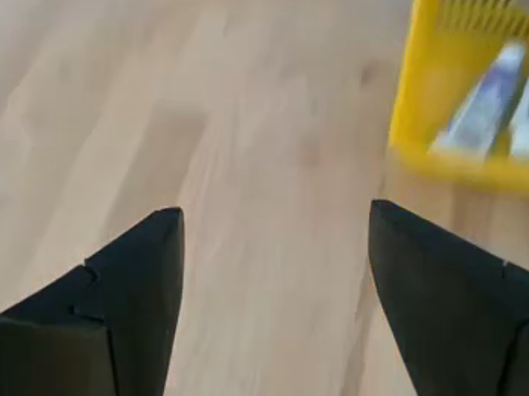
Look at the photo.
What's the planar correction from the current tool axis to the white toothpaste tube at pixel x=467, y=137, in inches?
Aligning the claw with the white toothpaste tube at pixel x=467, y=137 in the gripper's frame takes 5.9 inches right and 2.4 inches down.
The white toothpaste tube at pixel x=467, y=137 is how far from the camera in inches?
12.9 inches.
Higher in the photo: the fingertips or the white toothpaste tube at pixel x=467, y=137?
The white toothpaste tube at pixel x=467, y=137 is higher in the photo.
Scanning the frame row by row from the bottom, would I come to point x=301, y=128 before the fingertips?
No.
